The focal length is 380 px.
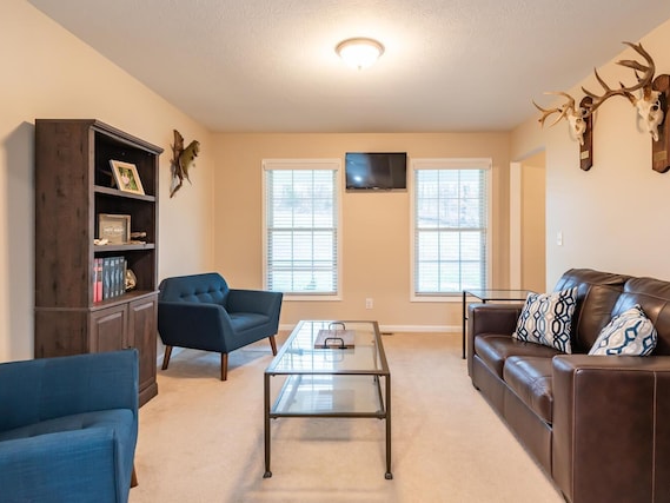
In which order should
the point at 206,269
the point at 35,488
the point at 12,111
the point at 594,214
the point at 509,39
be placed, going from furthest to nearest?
the point at 206,269 → the point at 594,214 → the point at 509,39 → the point at 12,111 → the point at 35,488

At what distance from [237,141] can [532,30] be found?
334 cm

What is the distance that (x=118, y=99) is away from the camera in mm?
2882

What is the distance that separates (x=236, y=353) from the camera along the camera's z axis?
150 inches

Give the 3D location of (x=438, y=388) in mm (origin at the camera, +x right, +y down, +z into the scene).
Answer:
(793, 1044, 2910)

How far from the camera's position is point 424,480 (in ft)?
5.93

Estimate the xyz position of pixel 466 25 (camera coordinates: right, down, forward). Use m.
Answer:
(0.78, -1.33, 2.24)

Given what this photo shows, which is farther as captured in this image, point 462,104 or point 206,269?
point 206,269

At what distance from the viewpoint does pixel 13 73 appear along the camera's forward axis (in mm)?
2002

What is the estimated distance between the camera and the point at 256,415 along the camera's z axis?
2.49 metres

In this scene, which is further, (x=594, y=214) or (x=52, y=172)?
(x=594, y=214)

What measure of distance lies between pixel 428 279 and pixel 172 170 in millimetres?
3067

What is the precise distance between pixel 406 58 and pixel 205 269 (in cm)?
319

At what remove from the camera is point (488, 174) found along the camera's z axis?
14.9ft

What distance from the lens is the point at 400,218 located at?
15.0ft

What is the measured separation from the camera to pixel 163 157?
356cm

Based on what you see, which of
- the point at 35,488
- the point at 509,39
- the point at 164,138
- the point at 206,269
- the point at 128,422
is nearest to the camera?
the point at 35,488

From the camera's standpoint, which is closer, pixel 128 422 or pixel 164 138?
pixel 128 422

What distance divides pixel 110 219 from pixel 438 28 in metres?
2.45

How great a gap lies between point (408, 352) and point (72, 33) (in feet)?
11.9

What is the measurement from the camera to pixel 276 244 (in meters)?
4.70

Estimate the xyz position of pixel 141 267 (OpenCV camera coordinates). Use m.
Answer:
(-1.44, 0.12, 2.86)

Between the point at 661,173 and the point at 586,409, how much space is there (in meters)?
1.65
